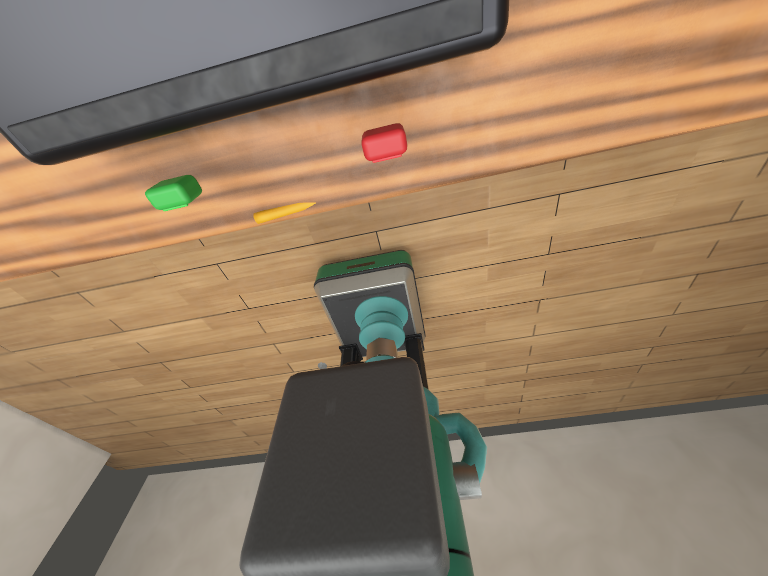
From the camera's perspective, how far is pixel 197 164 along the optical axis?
0.435m

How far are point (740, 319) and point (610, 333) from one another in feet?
2.650

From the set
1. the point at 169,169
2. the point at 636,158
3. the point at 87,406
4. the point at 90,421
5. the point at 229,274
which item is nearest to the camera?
the point at 169,169

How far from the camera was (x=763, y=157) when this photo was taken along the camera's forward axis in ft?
3.997

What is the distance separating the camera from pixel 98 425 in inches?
100.80

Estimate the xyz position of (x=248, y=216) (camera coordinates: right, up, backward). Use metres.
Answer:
(-0.231, 0.122, -0.491)

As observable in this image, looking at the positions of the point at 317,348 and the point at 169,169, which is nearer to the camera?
the point at 169,169

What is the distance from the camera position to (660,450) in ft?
8.290

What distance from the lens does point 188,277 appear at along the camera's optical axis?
1546 millimetres

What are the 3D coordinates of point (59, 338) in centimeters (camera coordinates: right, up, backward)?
(-206.1, -32.1, -182.6)

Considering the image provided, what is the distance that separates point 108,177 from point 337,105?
374 mm

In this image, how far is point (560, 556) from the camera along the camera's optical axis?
217.3 cm

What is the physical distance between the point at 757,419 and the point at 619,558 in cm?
183.7

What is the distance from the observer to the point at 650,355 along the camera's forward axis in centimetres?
209.5

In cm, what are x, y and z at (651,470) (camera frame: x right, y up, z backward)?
(226.8, -154.7, -243.8)

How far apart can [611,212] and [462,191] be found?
0.737 meters

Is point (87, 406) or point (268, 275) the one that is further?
point (87, 406)

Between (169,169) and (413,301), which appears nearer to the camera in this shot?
(169,169)

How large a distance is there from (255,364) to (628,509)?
3.118 m

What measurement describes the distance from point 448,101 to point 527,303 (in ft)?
5.203

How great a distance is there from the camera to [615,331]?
191.5 cm

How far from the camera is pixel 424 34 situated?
0.872 ft

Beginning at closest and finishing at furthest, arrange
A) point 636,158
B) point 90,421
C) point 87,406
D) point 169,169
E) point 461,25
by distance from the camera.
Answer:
point 461,25 < point 169,169 < point 636,158 < point 87,406 < point 90,421
